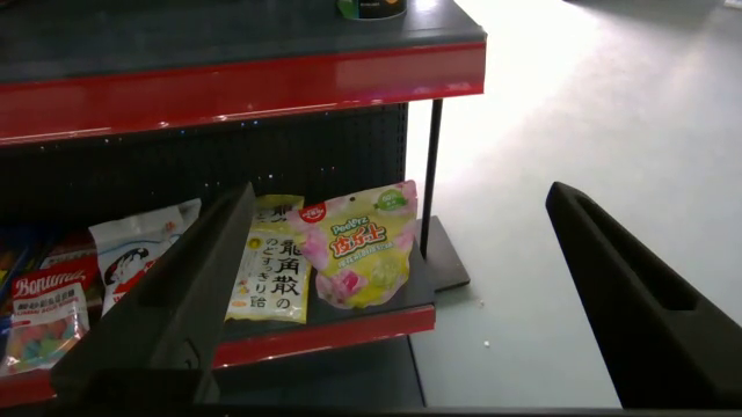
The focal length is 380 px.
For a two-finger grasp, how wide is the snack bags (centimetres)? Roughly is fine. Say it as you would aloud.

fifteen centimetres

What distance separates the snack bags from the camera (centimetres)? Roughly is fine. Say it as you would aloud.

fifty-four centimetres

